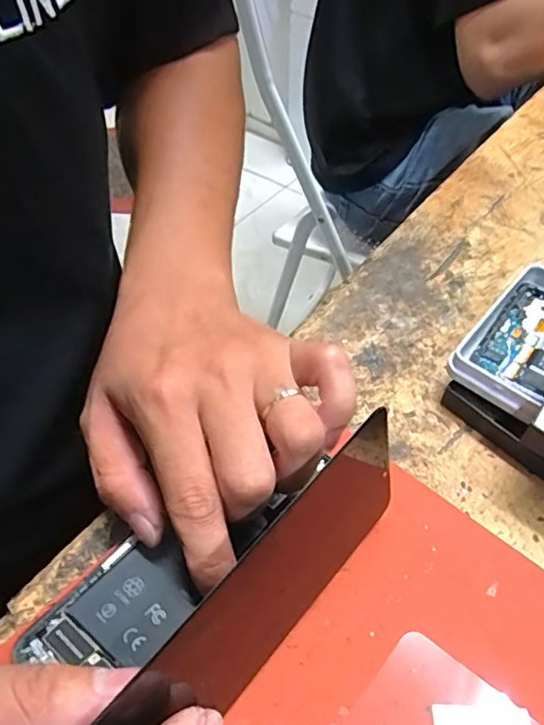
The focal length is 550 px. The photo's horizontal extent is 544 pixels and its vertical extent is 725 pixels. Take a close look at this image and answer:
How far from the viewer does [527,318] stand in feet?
1.000

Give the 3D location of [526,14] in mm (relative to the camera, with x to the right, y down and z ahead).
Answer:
(232, -309, 534)

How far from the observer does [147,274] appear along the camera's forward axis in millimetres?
291

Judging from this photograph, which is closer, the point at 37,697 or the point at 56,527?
the point at 37,697

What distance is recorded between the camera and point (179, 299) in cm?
27.3

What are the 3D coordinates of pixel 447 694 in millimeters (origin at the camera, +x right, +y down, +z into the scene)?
(71, 134, 200)

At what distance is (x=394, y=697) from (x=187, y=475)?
122mm

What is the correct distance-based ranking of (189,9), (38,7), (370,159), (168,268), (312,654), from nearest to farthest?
1. (312,654)
2. (38,7)
3. (168,268)
4. (189,9)
5. (370,159)

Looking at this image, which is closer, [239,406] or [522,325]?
[239,406]

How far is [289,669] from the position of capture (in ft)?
0.686

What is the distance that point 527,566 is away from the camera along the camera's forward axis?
0.779ft

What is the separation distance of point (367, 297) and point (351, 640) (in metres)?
0.218

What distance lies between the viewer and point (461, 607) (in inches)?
8.84

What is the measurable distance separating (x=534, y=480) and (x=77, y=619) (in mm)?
227

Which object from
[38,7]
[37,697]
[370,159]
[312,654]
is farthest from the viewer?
[370,159]

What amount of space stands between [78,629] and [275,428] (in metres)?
0.114

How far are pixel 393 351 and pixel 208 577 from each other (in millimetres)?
184

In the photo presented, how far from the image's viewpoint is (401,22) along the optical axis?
0.676 metres

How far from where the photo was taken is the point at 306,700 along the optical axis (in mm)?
201

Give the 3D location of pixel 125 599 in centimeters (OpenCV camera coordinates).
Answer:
(-6.2, 10.0, 22.3)

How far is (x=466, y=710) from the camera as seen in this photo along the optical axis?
0.641 feet

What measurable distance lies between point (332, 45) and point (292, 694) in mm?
736

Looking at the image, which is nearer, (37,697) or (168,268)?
(37,697)
